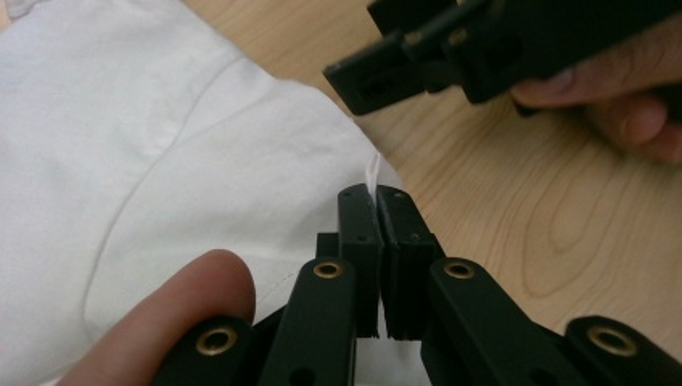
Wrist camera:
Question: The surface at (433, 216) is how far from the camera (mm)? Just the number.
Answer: 138

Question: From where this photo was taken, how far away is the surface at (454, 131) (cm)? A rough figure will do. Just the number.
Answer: 16

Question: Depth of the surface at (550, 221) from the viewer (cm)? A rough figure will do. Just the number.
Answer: 14

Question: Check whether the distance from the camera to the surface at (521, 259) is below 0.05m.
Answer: no

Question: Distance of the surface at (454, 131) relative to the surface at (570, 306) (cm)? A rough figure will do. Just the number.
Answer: 8

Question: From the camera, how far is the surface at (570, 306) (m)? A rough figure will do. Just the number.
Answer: 0.12

